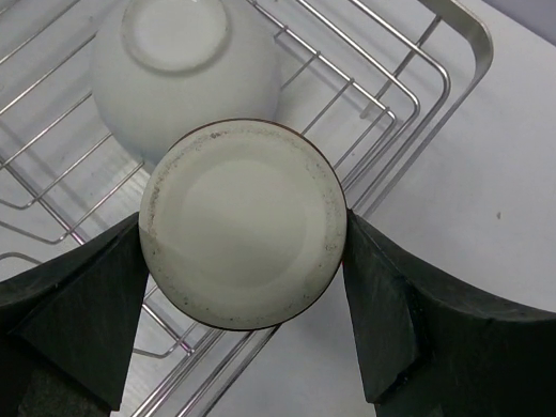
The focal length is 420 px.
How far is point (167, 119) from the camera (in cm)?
21.4
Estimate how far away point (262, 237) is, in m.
0.126
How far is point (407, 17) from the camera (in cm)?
32.0
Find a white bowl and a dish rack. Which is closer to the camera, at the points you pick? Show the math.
White bowl: pixel (184, 61), depth: about 20.7 cm
Dish rack: pixel (20, 168), depth: about 27.9 cm
Depths: 20.7 < 27.9
Answer: white bowl
